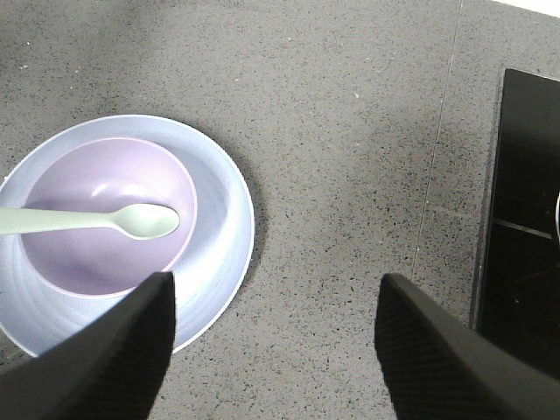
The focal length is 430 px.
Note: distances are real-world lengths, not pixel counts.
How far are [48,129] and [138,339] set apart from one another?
416 mm

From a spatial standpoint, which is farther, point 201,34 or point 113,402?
point 201,34

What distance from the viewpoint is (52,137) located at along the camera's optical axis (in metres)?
0.407

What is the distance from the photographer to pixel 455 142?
45.2 centimetres

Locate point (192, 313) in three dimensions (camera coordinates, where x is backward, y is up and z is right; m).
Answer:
(-0.355, -0.097, -0.072)

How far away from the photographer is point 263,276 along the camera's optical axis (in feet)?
1.258

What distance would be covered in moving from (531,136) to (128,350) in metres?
0.478

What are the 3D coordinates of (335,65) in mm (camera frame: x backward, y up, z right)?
(-492, 148, 63)

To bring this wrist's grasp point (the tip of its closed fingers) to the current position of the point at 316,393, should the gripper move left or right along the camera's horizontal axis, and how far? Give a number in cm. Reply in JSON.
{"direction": "right", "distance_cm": 2.9}

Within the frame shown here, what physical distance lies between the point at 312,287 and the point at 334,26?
0.316 metres

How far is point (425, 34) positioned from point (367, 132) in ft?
0.533

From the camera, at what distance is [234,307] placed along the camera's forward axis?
37.1 cm

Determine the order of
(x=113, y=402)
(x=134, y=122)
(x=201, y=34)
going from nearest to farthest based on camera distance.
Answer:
(x=113, y=402) → (x=134, y=122) → (x=201, y=34)

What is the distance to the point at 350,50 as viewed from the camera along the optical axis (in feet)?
1.649

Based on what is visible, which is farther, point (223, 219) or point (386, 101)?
point (386, 101)

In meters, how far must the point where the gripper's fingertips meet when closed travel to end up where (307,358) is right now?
0.259

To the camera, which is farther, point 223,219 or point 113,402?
point 223,219

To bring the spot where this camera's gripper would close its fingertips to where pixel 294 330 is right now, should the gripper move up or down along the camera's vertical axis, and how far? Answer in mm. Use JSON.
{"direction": "down", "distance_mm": 84}

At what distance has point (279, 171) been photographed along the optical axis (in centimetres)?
43.0

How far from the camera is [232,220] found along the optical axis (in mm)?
391

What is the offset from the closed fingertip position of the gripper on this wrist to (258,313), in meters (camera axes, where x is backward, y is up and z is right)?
(-0.249, -0.071, -0.018)

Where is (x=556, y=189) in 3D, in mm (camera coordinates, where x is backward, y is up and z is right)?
(-425, 6, 270)

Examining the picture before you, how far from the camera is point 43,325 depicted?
13.49 inches

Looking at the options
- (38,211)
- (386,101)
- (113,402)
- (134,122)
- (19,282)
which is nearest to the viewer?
(113,402)

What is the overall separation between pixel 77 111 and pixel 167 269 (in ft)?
0.748

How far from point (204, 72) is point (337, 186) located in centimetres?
19.8

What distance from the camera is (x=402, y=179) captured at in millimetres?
431
